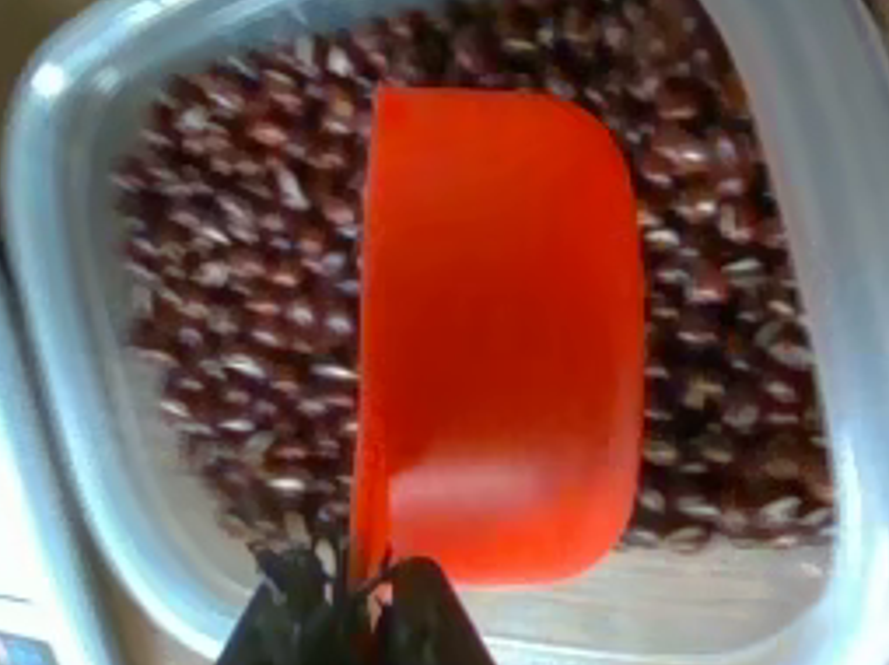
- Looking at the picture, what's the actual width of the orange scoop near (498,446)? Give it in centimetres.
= 3.0
